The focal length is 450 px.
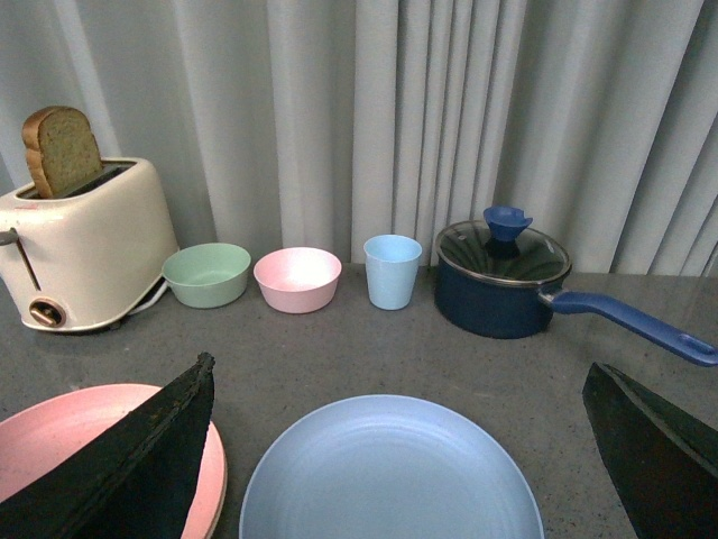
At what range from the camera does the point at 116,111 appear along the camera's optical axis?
0.581 m

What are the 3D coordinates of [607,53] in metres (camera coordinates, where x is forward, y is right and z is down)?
(0.545, 0.306, -0.273)

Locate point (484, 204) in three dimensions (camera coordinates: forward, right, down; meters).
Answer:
(0.639, 0.178, -0.100)

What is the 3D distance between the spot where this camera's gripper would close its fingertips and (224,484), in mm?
307

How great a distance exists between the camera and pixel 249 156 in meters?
0.642

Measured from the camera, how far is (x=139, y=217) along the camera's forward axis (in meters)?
0.574

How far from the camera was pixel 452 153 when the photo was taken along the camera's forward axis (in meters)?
0.597

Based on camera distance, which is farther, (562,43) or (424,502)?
(562,43)

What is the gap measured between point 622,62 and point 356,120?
34.1cm

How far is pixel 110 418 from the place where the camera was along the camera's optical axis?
1.352 feet

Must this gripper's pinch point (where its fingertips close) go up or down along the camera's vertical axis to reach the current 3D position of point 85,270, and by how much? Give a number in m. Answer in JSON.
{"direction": "up", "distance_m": 0.028}

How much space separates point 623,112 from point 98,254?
666 mm

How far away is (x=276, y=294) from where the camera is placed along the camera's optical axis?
566mm

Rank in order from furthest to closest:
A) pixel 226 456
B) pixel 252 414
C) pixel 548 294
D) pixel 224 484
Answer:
1. pixel 548 294
2. pixel 252 414
3. pixel 226 456
4. pixel 224 484

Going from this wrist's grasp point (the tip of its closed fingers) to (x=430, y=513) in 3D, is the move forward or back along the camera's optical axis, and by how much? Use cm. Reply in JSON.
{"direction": "forward", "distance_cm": 25.3}

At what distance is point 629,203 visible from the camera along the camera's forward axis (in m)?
0.623

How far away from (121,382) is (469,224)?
0.474 meters

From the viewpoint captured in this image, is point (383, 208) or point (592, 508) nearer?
point (592, 508)

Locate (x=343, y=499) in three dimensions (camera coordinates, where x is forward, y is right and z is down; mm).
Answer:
(362, -13, 183)

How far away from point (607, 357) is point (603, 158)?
276 mm

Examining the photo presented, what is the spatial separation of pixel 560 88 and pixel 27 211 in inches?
24.69

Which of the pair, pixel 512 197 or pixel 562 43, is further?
pixel 512 197

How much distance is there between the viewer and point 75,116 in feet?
1.779

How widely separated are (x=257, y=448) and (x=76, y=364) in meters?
0.249

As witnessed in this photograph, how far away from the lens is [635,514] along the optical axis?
0.085 metres

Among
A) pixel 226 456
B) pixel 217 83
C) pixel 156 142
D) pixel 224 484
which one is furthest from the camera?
pixel 156 142

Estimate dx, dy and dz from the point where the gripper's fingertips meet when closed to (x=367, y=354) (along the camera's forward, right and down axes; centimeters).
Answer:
(42.2, 0.1, 7.0)
